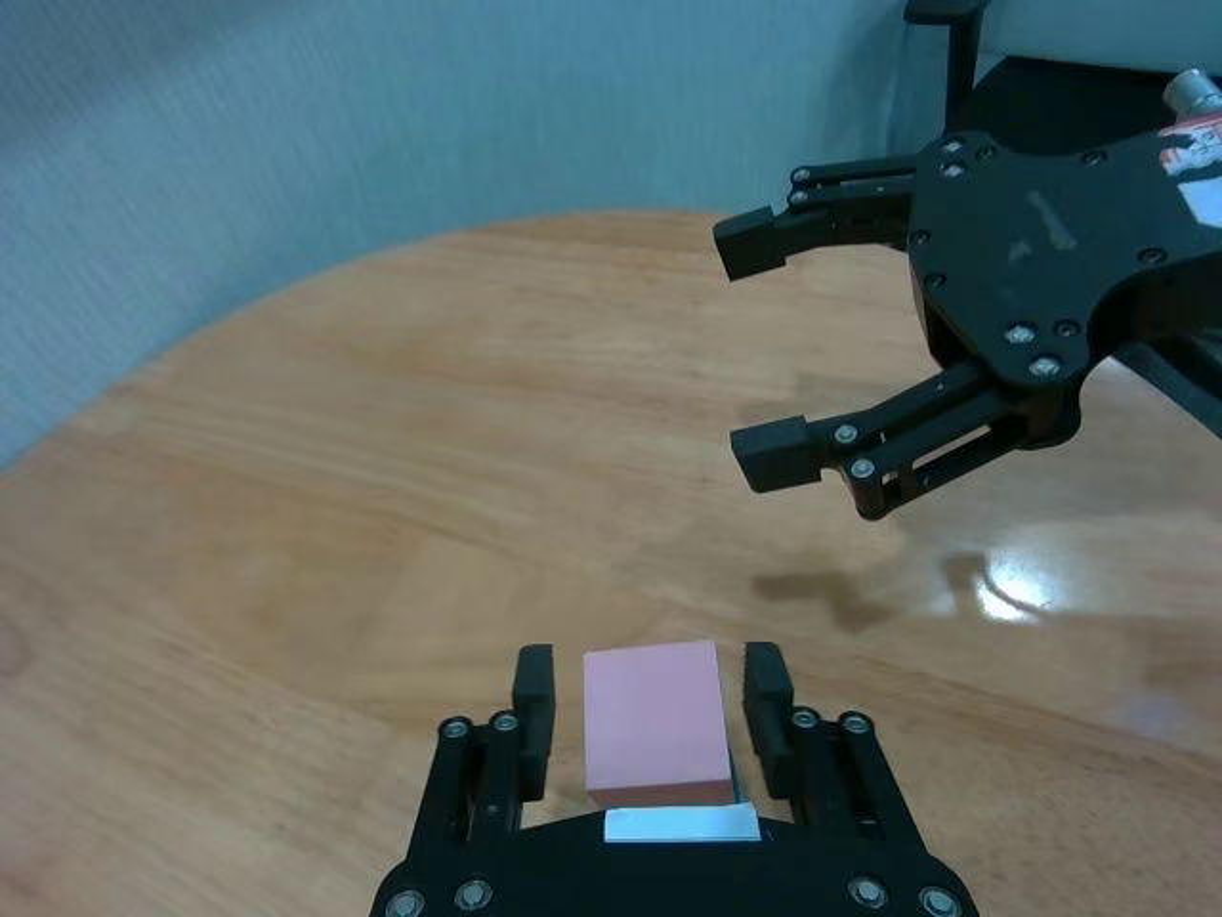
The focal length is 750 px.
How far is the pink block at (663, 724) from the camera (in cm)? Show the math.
Actual size ≈ 2.8 cm
Edges: (584, 728), (723, 722)
Size in the image = sqrt((723 - 584)^2 + (728 - 722)^2) = 139 px
Distance from the camera = focal length * actual size / size in the image = 750 * 2.8 / 139 = 15.1 cm
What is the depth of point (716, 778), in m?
0.142
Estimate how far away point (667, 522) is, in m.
0.295
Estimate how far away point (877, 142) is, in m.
1.194
